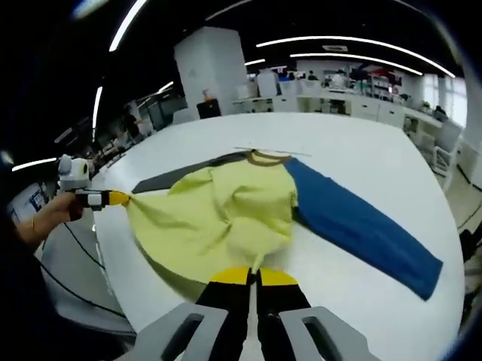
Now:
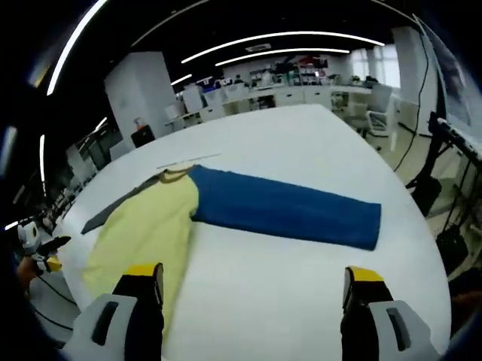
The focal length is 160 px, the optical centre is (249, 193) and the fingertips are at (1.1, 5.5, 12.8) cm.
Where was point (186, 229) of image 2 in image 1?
[283, 223]
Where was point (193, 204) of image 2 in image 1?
[292, 198]
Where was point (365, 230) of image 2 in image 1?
[426, 281]
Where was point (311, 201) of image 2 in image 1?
[391, 234]
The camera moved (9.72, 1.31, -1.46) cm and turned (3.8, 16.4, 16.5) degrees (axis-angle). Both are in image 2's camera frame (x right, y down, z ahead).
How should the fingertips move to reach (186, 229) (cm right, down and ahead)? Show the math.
Same point in image 1: (283, 223)
Lens distortion: too large to triangulate
Estimated depth ≈ 24.3 cm
Right of the camera ≈ -10.4 cm
Down from the camera ≈ 5.7 cm
From the fingertips = (right, down, depth) − fingertips = (-10.4, 5.7, 24.3) − (1.1, 5.5, 12.8) = (-11.5, 0.2, 11.5) cm
Between the fingers? no
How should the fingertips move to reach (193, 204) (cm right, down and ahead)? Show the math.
Same point in image 1: (292, 198)
Lens distortion: small
Corrected for the turn = (292, 198) rotated by (-3.8, -16.4, -16.5) degrees = (247, 203)
Shift in x = 247 − 193 = 54 px
Pixels from centre = 247 − 249 = -2 px
Depth = (focal length × move right − pixels from centre × move ahead) / shift = (160 × 9.72 − (-2) × (-1.46)) / 54 = (1555.2 − 2.92) / 54 = 1552.28 / 54 = 28.7 cm
Right of the camera ≈ -10.4 cm
Down from the camera ≈ 1.9 cm
From the fingertips = (right, down, depth) − fingertips = (-10.4, 1.9, 28.7) − (1.1, 5.5, 12.8) = (-11.5, -3.6, 15.9) cm
Between the fingers? no
